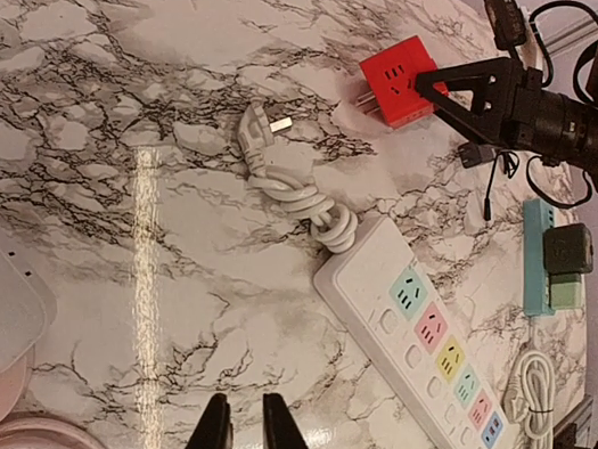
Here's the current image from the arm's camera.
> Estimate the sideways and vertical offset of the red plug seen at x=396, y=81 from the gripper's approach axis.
right by 13.3 cm, up by 6.1 cm
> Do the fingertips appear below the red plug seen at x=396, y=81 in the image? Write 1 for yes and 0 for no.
1
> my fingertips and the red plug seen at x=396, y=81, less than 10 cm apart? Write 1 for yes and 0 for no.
0
